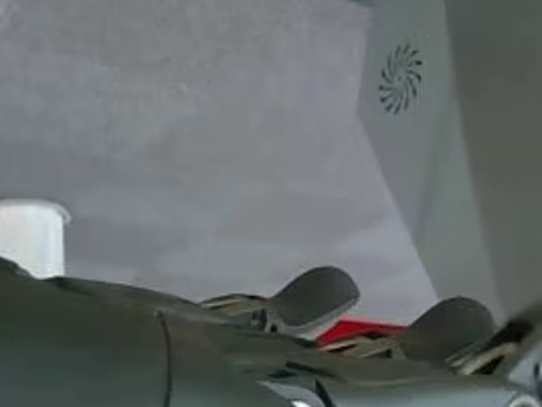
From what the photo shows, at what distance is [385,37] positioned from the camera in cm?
115.4

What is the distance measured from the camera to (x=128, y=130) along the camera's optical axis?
2383 millimetres

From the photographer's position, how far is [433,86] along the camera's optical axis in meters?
1.05

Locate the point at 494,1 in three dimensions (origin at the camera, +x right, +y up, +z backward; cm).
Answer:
(29.5, 26.8, -110.8)

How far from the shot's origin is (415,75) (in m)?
1.08

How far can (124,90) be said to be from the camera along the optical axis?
85.77 inches

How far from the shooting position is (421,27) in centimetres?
108.5

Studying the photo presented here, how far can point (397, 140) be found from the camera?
109.8 cm

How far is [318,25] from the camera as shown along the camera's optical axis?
193.8 centimetres

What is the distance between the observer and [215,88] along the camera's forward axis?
2.19 meters
